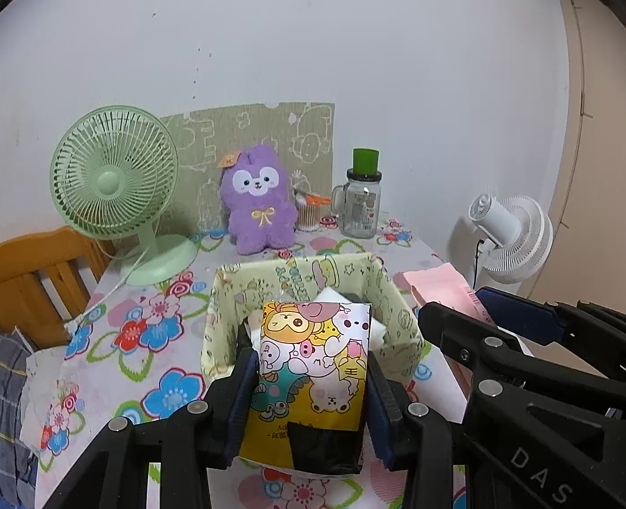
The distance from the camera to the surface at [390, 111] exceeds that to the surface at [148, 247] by one hundred fifty-two millimetres.
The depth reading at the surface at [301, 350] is one hundred three millimetres.
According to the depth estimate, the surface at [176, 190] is five hundred fifty millimetres from the camera.
